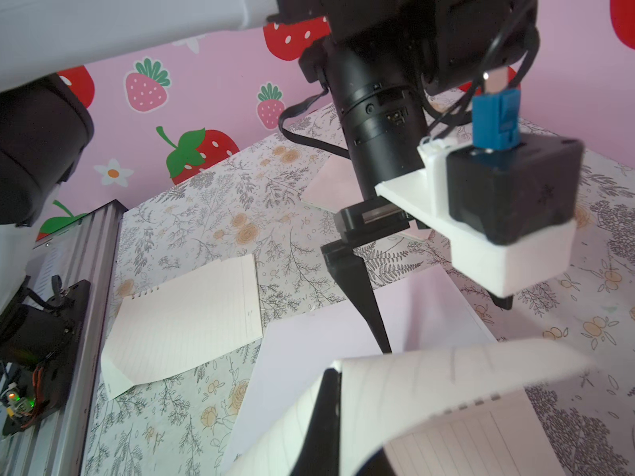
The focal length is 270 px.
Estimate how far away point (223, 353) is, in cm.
32.2
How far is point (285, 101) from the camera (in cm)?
63.8
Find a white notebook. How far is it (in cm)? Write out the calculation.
Pixel: (189, 319)
Edges: (101, 356), (257, 292)
Apparent size = √((257 - 101)² + (356 - 292)²) = 169 px
Actual size ≈ 23.0 cm
Distance from the camera = focal length · actual size / apparent size = 270 · 23.0 / 169 = 36.7 cm
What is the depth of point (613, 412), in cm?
20.9
